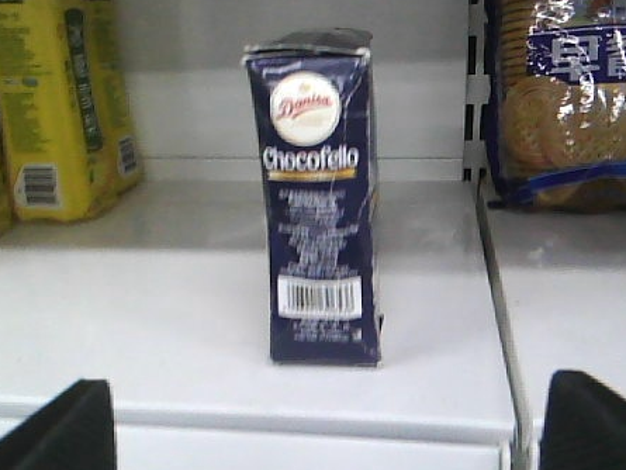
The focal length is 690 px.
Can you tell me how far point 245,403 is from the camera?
0.814ft

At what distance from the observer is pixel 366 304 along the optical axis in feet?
0.831

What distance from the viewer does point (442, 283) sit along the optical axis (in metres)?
0.347

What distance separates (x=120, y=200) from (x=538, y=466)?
0.390m

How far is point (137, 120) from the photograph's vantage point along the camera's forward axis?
57.1cm

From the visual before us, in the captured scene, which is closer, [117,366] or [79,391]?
[79,391]

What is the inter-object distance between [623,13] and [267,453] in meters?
0.323

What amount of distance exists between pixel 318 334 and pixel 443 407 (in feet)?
0.173

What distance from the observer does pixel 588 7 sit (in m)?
0.405

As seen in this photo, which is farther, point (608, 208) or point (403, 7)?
point (403, 7)

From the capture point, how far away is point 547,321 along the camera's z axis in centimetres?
28.9

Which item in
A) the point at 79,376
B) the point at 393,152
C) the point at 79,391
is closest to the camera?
the point at 79,391

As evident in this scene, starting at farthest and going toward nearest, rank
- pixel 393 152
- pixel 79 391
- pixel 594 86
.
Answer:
pixel 393 152
pixel 594 86
pixel 79 391

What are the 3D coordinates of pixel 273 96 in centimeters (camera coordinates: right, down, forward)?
(-1.3, -4.5, 23.1)

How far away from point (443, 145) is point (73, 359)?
34.4cm

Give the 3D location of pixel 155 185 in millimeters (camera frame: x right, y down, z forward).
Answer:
(-127, -40, 570)

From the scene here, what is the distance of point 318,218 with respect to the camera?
0.794 ft

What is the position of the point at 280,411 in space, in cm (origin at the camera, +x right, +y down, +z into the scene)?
(-1.1, 6.2, 24.2)

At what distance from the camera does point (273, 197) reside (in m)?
0.244

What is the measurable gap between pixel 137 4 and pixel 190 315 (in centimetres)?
31.4

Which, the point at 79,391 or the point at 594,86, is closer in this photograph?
the point at 79,391

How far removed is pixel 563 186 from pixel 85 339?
28.8 centimetres

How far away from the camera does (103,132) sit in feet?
1.652
